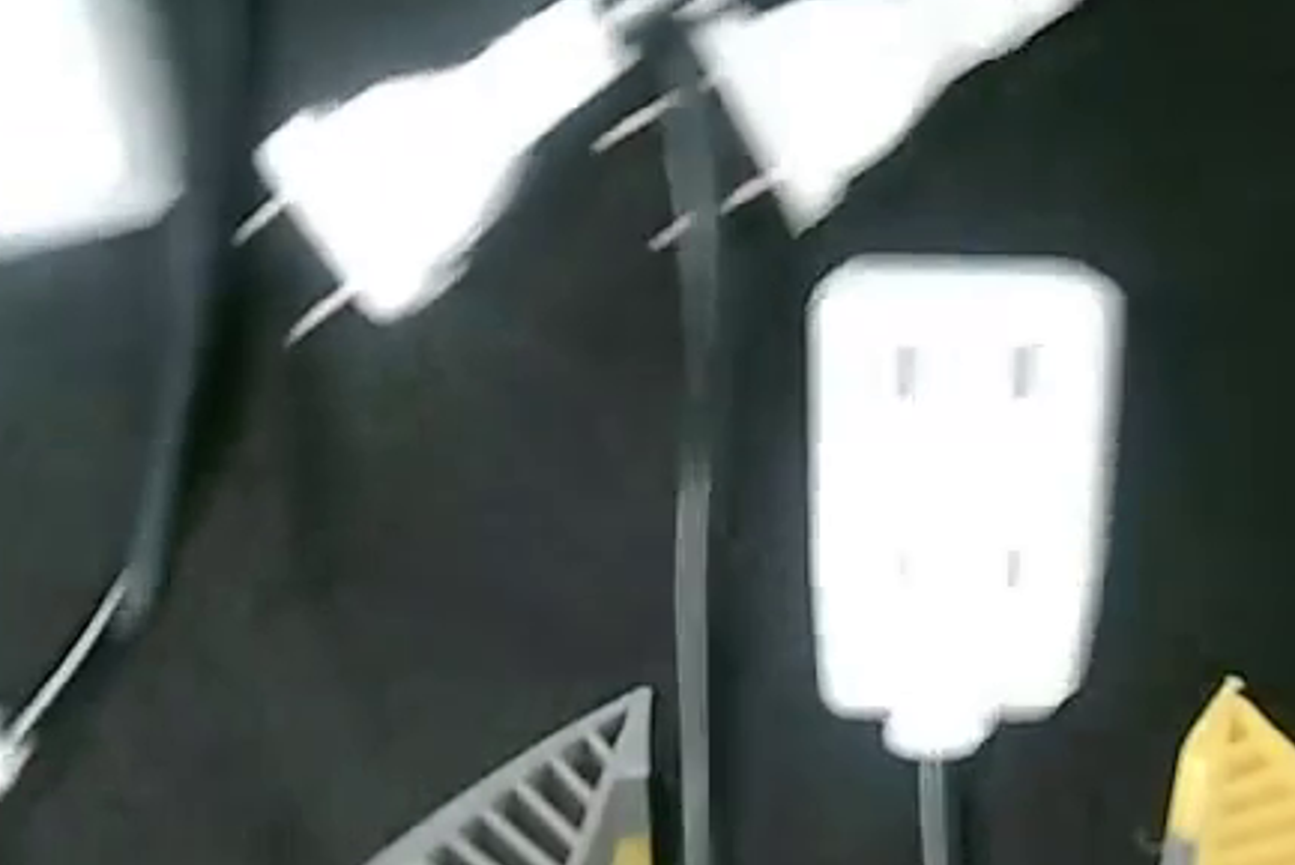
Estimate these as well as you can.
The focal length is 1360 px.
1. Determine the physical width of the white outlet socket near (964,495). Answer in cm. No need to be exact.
4 centimeters
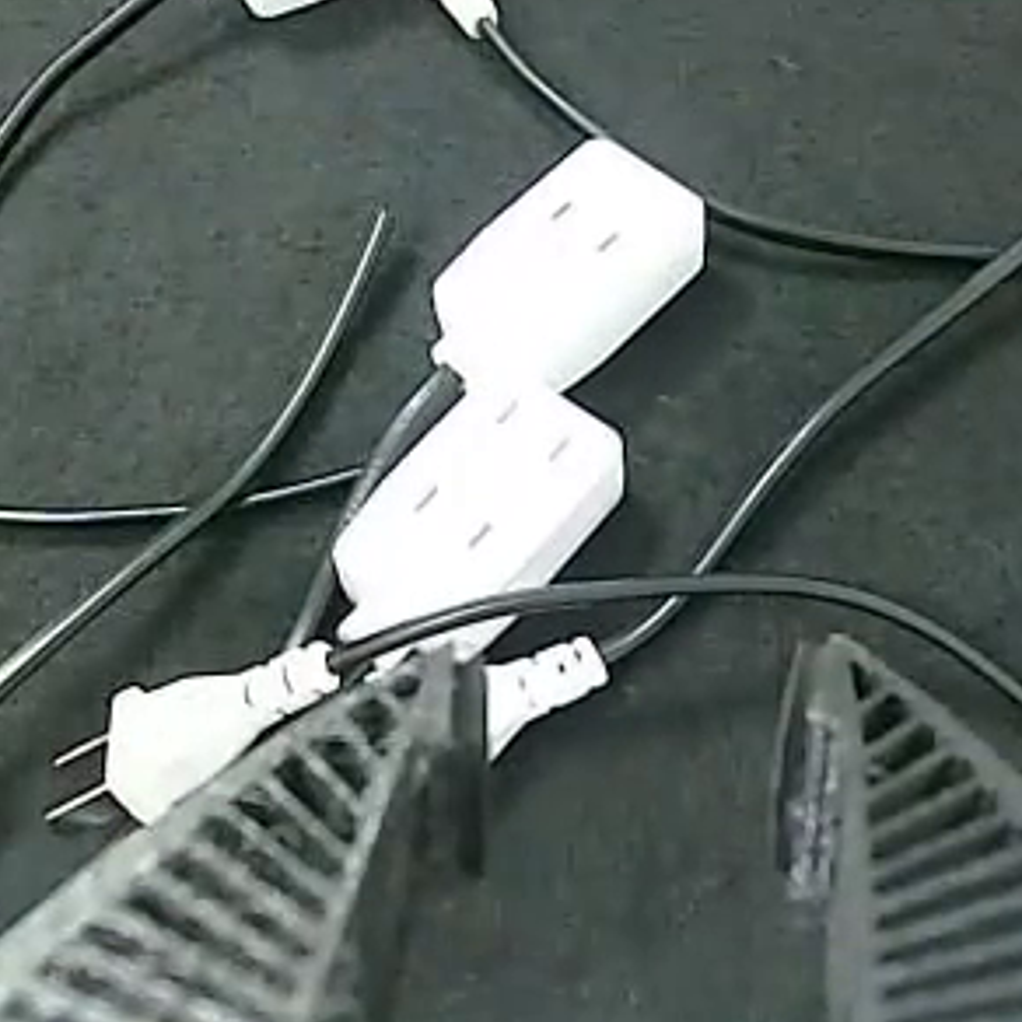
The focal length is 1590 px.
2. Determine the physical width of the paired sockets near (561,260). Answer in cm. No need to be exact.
3 centimeters
